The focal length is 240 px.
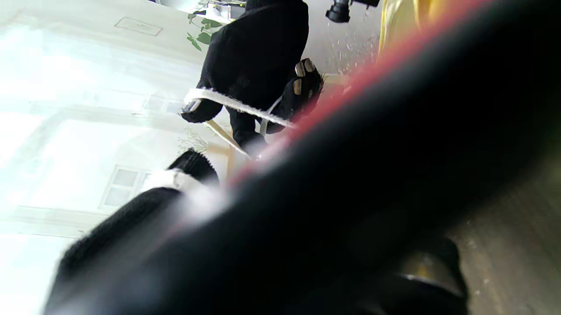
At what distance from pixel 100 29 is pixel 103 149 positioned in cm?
41.0

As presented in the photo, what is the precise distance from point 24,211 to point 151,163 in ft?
0.667

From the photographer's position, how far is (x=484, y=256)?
12.3cm

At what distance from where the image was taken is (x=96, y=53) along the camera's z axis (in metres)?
0.590

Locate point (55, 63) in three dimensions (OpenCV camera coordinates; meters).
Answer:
(-0.502, -0.248, 0.546)

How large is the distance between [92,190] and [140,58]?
0.380 m

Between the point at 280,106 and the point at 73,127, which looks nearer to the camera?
the point at 280,106

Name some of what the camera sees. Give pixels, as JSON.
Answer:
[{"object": "taut lace", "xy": [236, 105]}]

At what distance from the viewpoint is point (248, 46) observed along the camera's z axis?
19.3 cm

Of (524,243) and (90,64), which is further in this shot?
(90,64)

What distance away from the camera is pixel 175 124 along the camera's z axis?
52.9cm

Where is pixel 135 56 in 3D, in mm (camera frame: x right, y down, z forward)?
(-354, -293, 616)

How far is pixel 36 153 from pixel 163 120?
229mm

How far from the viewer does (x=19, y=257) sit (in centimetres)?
34.6

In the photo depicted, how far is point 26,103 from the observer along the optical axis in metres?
0.478

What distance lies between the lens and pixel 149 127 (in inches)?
20.13

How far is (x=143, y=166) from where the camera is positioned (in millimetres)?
461

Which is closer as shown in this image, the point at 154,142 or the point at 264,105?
the point at 264,105
